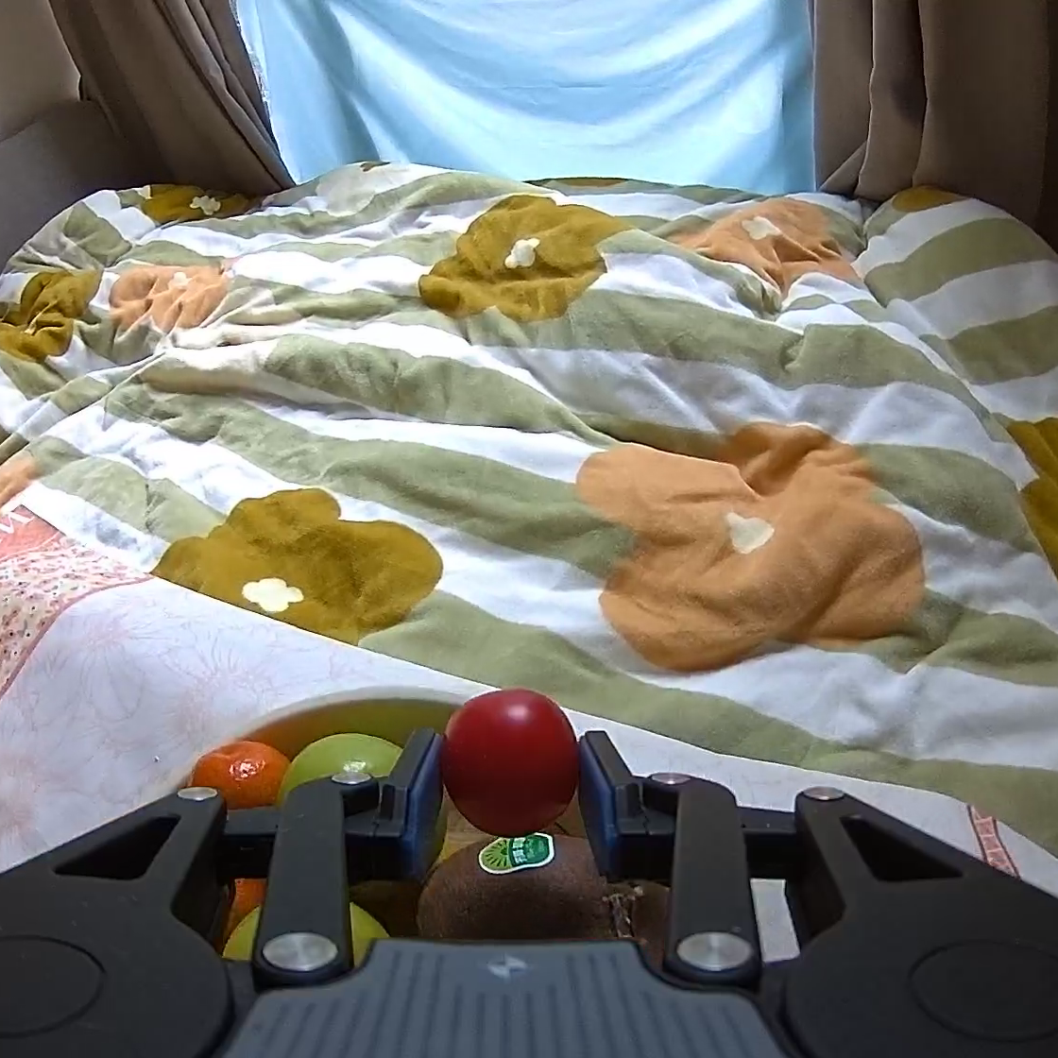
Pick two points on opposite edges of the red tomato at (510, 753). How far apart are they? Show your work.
Actual span ≈ 3.0 cm
Endpoints: (510, 690), (510, 836)
Span in pixels = 836 - 690 = 146 px
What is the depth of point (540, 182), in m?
1.053
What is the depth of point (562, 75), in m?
1.064
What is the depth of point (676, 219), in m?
0.861
